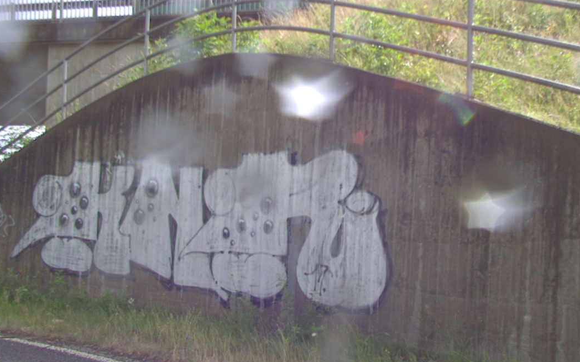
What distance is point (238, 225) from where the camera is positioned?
7.69 metres

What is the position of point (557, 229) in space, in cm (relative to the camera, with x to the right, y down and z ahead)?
(251, 44, 514)

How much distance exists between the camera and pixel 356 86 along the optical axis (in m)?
6.70

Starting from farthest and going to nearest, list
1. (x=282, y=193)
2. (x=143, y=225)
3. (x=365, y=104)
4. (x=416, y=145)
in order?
(x=143, y=225)
(x=282, y=193)
(x=365, y=104)
(x=416, y=145)

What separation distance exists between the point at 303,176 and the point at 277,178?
1.46ft

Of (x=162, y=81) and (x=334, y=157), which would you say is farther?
(x=162, y=81)

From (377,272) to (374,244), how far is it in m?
0.32

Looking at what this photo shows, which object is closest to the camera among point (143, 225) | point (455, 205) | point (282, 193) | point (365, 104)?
point (455, 205)

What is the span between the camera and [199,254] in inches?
315

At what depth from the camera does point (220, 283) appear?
7785 mm

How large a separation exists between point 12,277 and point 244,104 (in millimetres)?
4839

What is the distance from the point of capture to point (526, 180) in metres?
5.37

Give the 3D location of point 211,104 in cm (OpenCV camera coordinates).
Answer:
(-114, -109, 813)

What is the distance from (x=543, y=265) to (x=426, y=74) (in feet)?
8.77

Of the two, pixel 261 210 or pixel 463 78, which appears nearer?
pixel 463 78

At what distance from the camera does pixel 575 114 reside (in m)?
6.55

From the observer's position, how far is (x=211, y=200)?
797cm

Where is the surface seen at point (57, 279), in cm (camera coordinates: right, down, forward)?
(-338, 140, 801)

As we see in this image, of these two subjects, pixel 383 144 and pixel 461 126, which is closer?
pixel 461 126

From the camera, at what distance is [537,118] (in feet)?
17.6

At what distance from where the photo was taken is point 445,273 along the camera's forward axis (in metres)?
5.77

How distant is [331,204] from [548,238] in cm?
254

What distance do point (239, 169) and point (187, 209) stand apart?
1083 mm
